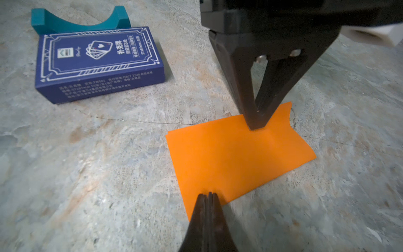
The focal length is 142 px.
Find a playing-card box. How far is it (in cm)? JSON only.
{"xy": [98, 58], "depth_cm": 11.9}
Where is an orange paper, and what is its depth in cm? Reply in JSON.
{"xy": [235, 157], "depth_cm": 11.6}
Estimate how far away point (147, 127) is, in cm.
11.9
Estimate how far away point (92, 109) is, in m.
0.119
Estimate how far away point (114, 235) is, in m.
0.084
